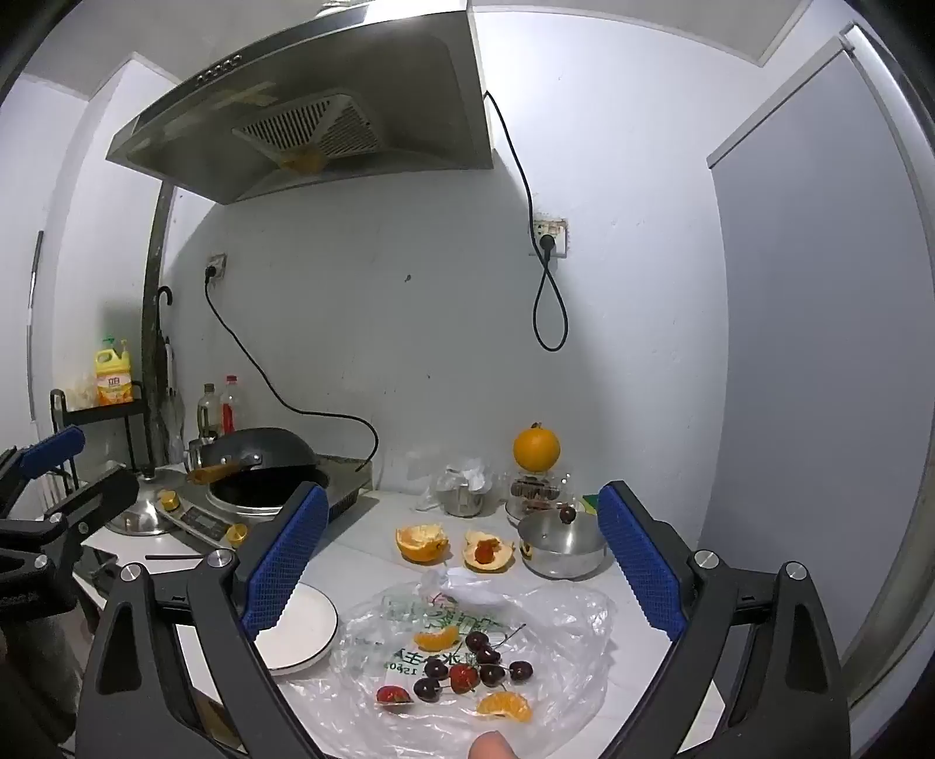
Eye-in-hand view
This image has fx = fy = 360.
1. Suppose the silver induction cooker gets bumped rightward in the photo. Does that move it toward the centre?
Yes
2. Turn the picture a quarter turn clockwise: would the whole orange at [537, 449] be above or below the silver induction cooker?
Below
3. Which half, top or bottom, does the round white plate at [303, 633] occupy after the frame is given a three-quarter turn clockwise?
Bottom
